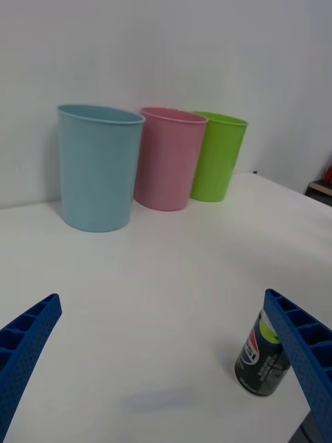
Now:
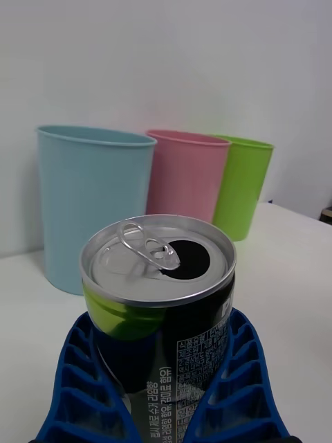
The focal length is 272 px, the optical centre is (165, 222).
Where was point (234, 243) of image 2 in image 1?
[212, 203]
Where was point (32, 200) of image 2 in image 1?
[51, 161]
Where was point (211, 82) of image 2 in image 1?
[198, 65]
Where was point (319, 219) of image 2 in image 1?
[305, 191]
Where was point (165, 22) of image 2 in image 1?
[158, 16]
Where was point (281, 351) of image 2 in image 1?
[225, 272]
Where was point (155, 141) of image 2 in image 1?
[143, 119]
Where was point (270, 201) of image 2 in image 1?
[255, 172]
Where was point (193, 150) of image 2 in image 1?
[175, 126]
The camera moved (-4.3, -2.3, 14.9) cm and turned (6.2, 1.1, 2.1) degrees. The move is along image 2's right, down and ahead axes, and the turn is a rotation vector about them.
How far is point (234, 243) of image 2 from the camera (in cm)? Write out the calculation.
In image 1: (212, 203)
Lens distortion: small
With the camera's turn undone = (212, 203) rotated by (-6.2, -1.1, -2.1) degrees = (206, 231)
Shift in x = 206 − 234 = -28 px
Pixels from centre = 206 − 165 = 41 px
Depth = (focal length × move right − pixels from centre × move ahead) ÷ shift = (272 × (-4.3) − 41 × 14.9) ÷ (-28) = (-1169.6 − 610.9) ÷ (-28) = -1780.5 ÷ (-28) = 63.6 cm
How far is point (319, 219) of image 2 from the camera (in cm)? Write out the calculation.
In image 1: (305, 191)
Lens distortion: small
With the camera's turn undone = (305, 191) rotated by (-6.2, -1.1, -2.1) degrees = (297, 216)
Shift in x = 297 − 319 = -22 px
Pixels from centre = 297 − 165 = 132 px
Depth = (focal length × move right − pixels from centre × move ahead) ÷ shift = (272 × (-4.3) − 132 × 14.9) ÷ (-22) = (-1169.6 − 1966.8) ÷ (-22) = -3136.4 ÷ (-22) = 142.6 cm
